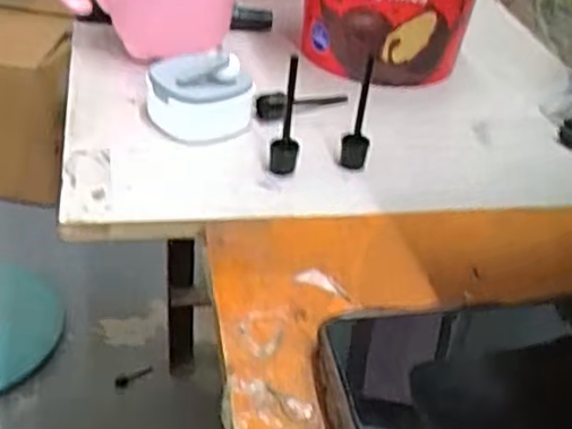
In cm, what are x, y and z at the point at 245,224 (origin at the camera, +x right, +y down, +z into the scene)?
(-1.9, 0.5, 36.3)

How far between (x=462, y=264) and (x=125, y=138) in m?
0.188

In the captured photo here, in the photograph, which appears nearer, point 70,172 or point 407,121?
point 70,172

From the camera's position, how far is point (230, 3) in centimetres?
51.2

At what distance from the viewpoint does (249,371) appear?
28.6cm

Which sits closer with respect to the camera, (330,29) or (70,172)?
(70,172)

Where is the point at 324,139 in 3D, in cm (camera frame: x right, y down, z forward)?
(2.2, -4.2, 43.6)

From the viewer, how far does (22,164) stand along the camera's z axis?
158.7cm

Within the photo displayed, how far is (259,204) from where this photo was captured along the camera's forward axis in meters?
0.382

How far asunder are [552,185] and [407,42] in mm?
126

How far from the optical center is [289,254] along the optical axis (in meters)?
0.345

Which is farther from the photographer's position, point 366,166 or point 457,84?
point 457,84

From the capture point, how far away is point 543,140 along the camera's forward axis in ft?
1.522

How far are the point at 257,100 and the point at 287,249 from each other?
124 mm

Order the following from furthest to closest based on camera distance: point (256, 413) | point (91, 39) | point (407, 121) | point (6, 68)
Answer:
point (6, 68) > point (91, 39) > point (407, 121) > point (256, 413)

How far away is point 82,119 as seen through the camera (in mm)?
432

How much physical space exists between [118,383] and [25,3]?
2.496 ft

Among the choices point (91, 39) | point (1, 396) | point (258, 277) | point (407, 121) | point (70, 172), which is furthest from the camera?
point (1, 396)

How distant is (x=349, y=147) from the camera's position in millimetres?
407

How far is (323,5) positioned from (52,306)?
3.267ft

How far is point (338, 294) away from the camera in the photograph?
0.324 m

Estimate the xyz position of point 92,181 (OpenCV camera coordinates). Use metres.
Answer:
(-0.094, -0.016, 0.380)

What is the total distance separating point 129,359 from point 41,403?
0.148 meters
